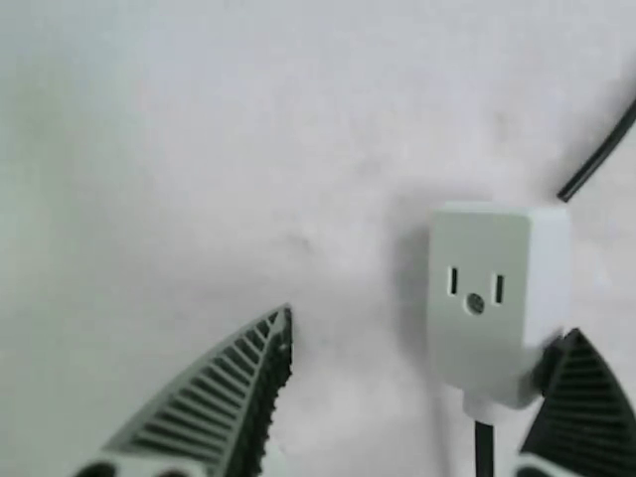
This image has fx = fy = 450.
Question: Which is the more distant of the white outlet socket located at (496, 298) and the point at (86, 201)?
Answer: the point at (86, 201)

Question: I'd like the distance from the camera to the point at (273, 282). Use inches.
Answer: roughly 5.3 inches

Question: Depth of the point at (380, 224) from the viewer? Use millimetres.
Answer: roughly 130 millimetres

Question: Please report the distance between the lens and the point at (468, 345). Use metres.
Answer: roughly 0.114 metres

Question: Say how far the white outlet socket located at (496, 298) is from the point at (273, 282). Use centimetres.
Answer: roughly 6.2 centimetres

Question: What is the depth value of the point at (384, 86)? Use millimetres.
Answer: roughly 121 millimetres

